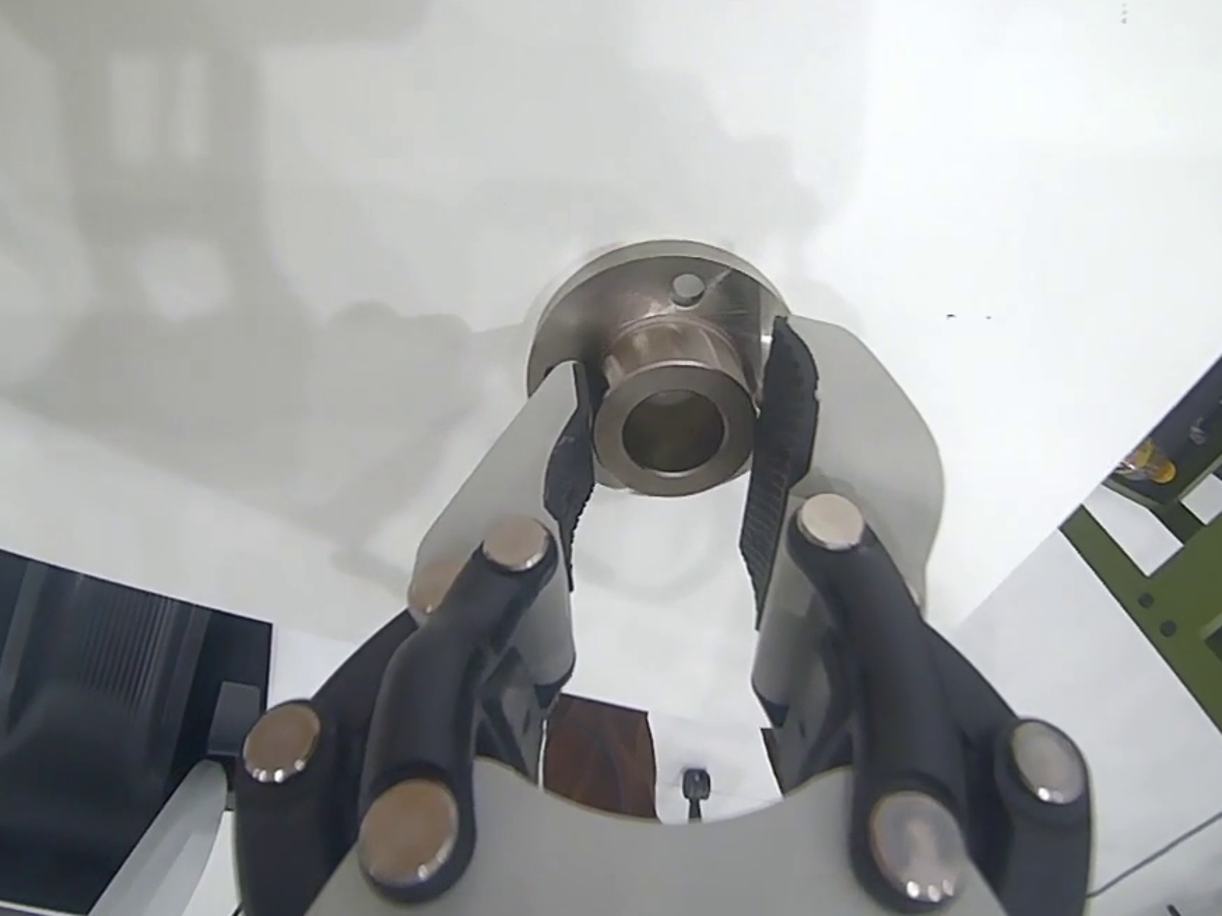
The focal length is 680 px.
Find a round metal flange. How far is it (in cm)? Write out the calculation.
Position in the image: (670, 319)
Edge pixels: (621, 485), (677, 242)
Apparent size = √((677 − 621)² + (485 − 242)²) = 249 px
Physical size ≈ 4.6 cm
Depth = focal length × physical size / apparent size = 680 × 4.6 / 249 = 12.6 cm
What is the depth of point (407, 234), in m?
0.123
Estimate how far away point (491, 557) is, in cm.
8.5
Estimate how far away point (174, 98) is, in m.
0.108
